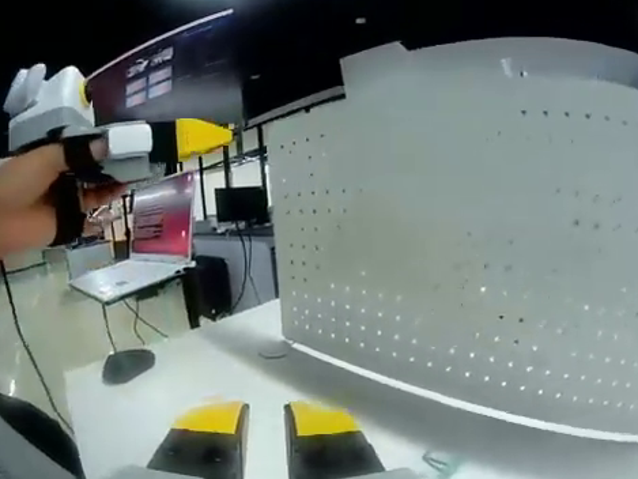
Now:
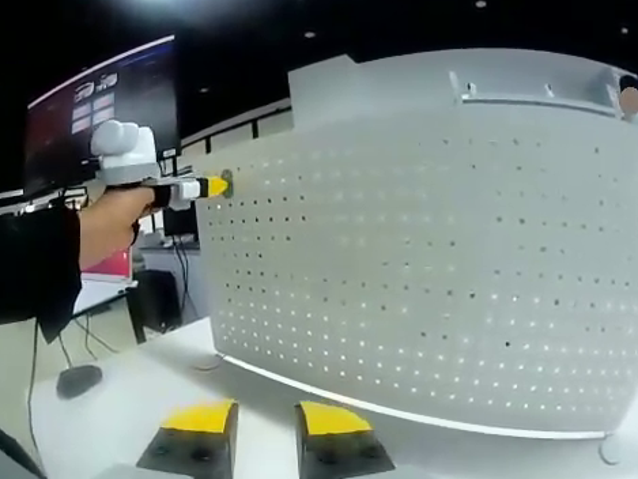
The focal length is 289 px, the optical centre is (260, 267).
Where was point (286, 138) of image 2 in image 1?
[374, 102]
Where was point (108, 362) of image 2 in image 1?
[159, 347]
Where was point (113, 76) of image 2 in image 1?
[169, 50]
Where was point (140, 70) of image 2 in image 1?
[200, 42]
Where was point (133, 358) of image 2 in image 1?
[189, 344]
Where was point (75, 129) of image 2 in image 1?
[130, 104]
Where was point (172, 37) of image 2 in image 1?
[227, 12]
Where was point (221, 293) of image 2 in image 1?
[294, 273]
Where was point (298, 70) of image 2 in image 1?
[351, 56]
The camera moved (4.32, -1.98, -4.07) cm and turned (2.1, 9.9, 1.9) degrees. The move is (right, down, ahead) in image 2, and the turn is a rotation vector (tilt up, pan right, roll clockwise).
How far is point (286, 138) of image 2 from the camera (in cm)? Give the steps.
Match in image 1: (374, 102)
Lens distortion: too large to triangulate
Estimated depth ≈ 34.2 cm
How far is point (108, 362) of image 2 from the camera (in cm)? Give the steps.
Match in image 1: (159, 347)
Lens distortion: too large to triangulate
Estimated depth ≈ 52.5 cm
